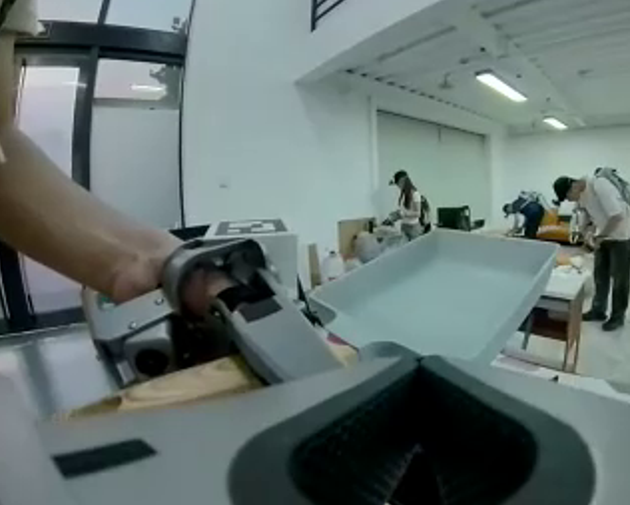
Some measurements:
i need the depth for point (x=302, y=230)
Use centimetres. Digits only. 358.4
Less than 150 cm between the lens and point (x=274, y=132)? No.
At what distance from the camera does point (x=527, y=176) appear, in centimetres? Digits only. 472.8
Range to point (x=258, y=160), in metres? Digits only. 3.239
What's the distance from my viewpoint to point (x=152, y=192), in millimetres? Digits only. 3028
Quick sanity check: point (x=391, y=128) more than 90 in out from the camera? Yes.
